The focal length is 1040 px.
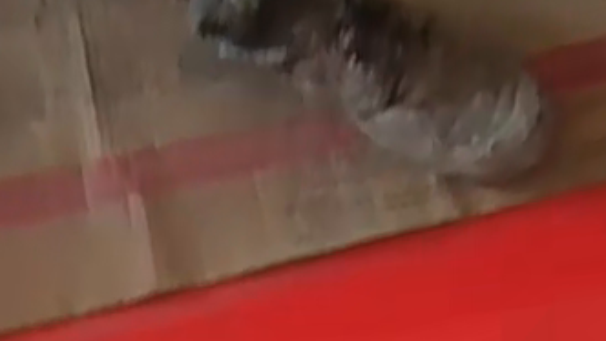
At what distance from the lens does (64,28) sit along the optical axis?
74.9 cm

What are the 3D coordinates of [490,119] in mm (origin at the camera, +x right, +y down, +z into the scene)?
(115, -31, 637)

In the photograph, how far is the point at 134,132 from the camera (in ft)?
2.31

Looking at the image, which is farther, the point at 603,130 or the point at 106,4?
the point at 106,4

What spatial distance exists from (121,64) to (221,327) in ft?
0.71

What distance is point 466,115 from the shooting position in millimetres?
643

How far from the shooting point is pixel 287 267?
2.100 ft

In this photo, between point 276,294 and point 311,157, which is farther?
point 311,157

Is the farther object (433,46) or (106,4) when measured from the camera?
(106,4)

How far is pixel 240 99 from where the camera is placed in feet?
2.36

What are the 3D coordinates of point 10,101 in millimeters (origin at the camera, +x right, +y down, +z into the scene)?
(-200, -47, 719)

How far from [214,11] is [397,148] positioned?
0.16 m

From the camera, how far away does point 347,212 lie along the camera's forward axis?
0.67m

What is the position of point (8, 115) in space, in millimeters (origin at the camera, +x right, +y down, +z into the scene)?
(-200, -37, 713)

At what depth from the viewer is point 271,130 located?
70.4cm

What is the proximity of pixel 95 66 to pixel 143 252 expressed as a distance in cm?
15.5

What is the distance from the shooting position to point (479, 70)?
0.65 metres

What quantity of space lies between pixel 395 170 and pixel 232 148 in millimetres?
109

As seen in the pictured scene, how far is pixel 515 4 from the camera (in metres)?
0.76

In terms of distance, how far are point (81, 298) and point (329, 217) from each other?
163 mm

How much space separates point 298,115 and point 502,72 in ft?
0.47
